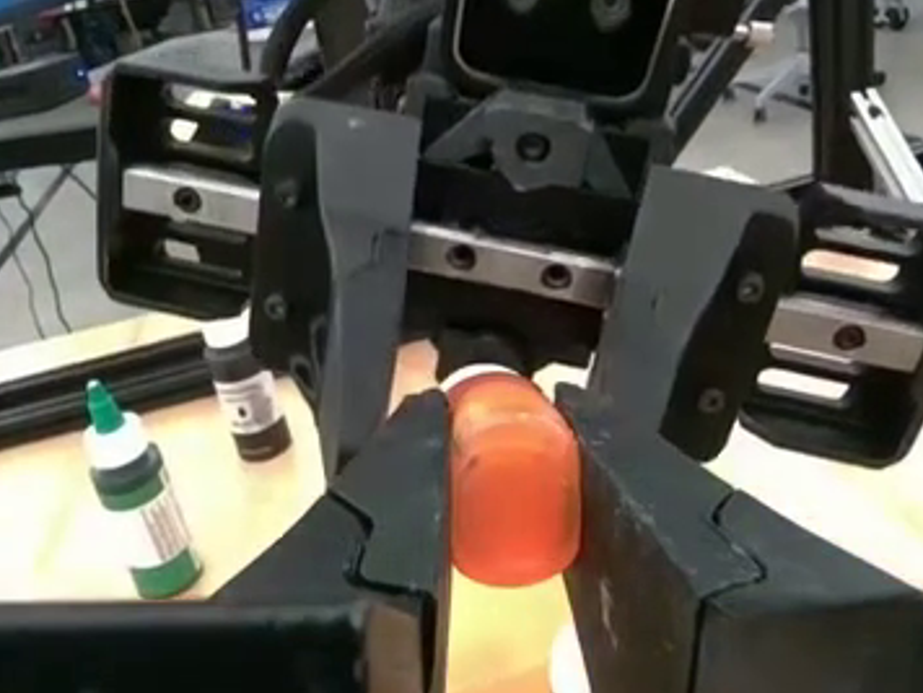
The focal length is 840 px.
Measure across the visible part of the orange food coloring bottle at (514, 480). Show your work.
Actual size: about 2.5 cm
Edge pixels: (510, 373), (519, 588)
Size in pixels = sqrt((519 - 510)^2 + (588 - 373)^2) = 215 px
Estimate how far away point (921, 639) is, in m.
0.036
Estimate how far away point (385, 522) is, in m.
0.068
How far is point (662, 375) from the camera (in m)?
0.148
